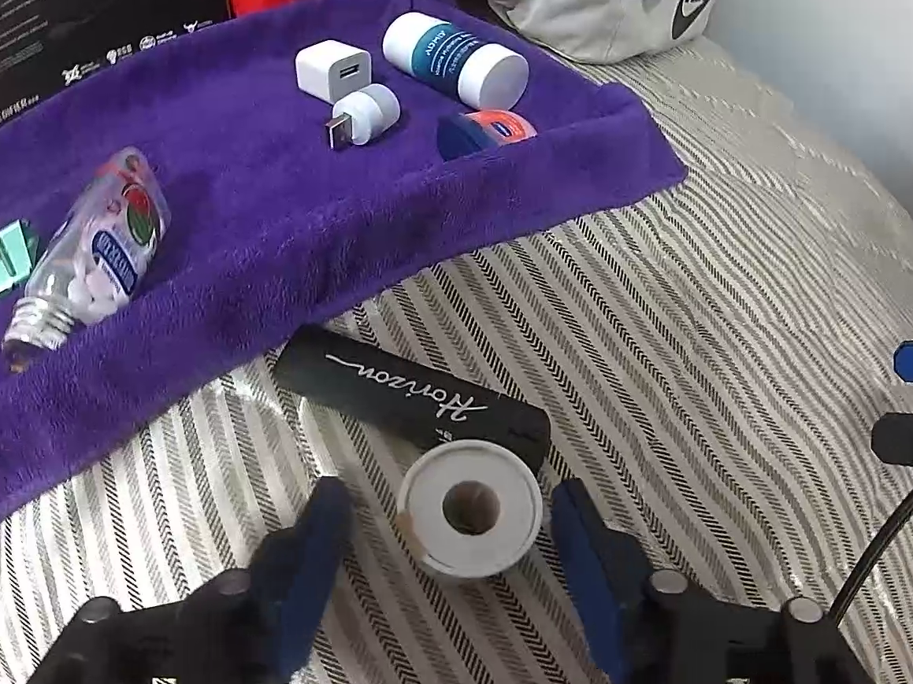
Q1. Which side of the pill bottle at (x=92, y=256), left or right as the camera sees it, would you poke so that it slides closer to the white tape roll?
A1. left

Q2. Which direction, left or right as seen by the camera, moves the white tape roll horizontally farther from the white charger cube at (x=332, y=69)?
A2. right

